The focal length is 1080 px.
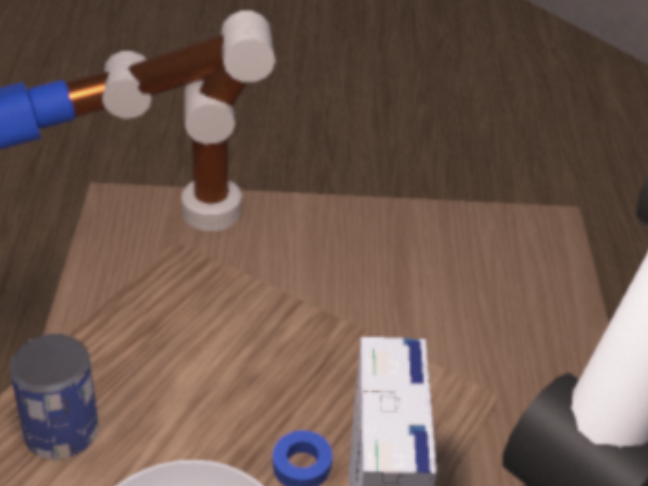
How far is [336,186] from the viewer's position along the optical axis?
286.9 centimetres

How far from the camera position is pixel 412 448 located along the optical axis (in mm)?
878

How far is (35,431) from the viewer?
107.1cm

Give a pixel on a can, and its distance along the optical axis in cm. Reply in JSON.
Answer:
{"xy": [55, 395], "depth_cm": 103.3}

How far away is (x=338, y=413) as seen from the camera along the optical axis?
1.156 meters

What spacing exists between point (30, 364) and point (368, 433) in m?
0.354

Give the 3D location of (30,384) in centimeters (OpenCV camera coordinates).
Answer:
(-27.3, 13.1, 102.9)

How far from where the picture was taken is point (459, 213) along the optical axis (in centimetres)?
141.1

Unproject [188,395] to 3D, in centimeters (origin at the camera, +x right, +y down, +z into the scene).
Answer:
(-14.4, 16.1, 116.7)

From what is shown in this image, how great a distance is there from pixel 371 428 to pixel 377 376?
0.055m

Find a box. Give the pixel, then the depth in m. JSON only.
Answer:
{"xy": [390, 472], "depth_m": 0.862}

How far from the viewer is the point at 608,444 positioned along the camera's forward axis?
884 millimetres

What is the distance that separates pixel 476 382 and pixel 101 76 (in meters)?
0.572

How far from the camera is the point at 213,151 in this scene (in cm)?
129.5

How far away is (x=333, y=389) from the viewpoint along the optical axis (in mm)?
1180
